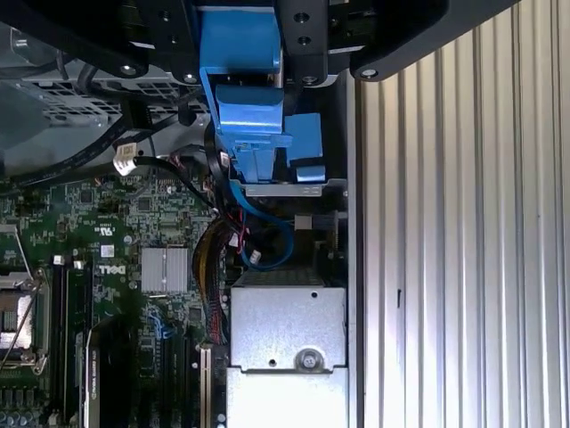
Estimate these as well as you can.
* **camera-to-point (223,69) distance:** 10.5 cm
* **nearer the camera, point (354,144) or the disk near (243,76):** The disk near (243,76)
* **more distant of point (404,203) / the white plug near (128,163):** Point (404,203)
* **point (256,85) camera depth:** 11.3 cm
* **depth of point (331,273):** 22.2 cm
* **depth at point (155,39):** 9.3 cm
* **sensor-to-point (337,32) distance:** 10.4 cm
